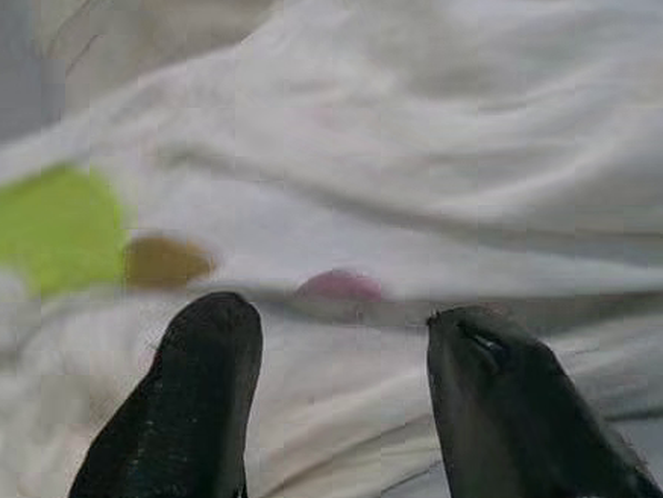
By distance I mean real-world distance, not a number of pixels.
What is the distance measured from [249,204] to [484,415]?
0.129m

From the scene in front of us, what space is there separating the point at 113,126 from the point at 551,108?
0.210 meters

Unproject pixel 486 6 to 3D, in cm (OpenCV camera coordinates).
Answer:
(4.1, -6.5, 17.3)

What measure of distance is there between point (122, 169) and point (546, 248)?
17.6cm

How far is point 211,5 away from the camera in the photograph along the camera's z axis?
0.294 metres

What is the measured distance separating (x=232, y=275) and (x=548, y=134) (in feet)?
0.313

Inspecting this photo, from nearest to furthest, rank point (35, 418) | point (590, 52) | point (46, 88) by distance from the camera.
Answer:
point (590, 52) < point (35, 418) < point (46, 88)

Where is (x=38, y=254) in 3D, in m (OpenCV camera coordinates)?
(-0.125, 0.002, 0.255)

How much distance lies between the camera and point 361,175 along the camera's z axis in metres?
0.176

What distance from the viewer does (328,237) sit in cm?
17.6

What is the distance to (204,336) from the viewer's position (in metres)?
0.083

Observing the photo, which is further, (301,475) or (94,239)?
(94,239)

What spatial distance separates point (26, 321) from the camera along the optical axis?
23.7 cm

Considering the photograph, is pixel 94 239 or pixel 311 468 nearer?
pixel 311 468

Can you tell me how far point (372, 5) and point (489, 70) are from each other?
58mm

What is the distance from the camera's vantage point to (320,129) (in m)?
0.190

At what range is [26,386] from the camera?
0.226m

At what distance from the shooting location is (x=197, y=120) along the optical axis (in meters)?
0.227

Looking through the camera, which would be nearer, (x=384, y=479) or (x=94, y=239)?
(x=384, y=479)

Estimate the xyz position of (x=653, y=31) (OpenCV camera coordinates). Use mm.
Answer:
(76, -51, 154)

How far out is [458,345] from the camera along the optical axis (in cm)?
8.9

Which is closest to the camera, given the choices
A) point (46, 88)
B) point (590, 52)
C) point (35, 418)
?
point (590, 52)

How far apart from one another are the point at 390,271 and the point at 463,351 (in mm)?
81
